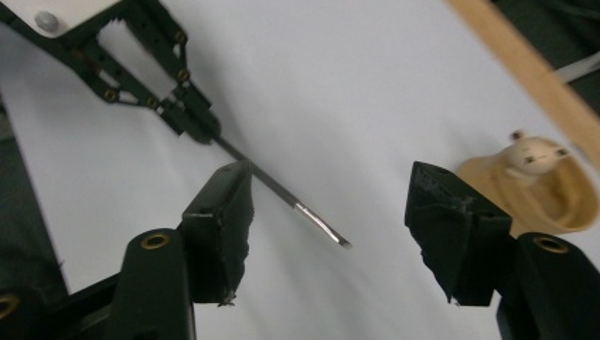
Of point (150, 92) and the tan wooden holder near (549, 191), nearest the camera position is point (150, 92).
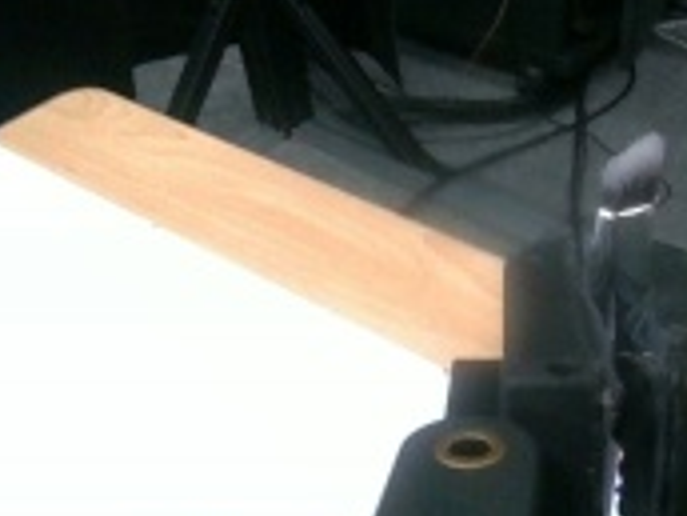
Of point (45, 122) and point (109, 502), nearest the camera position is point (109, 502).
